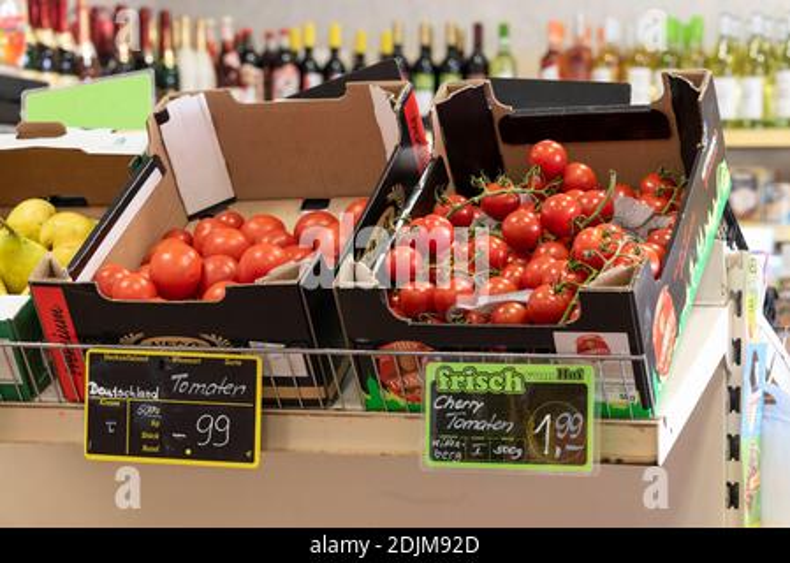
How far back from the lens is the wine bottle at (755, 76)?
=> 449 centimeters.
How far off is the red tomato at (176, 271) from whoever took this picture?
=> 230 centimeters.
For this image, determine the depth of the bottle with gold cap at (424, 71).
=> 490 centimeters.
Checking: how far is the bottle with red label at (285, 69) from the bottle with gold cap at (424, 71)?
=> 36 centimeters.
